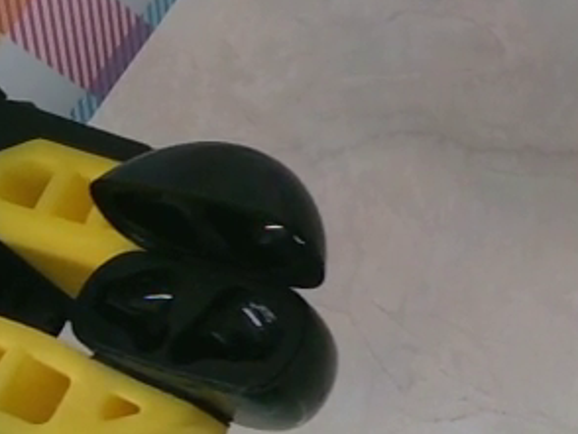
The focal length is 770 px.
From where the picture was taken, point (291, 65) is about 57.1 cm away.
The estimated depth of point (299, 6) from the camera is 59.6 cm.
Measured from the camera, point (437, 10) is 50.3 cm away.
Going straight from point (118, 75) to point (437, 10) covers 37.8 cm.
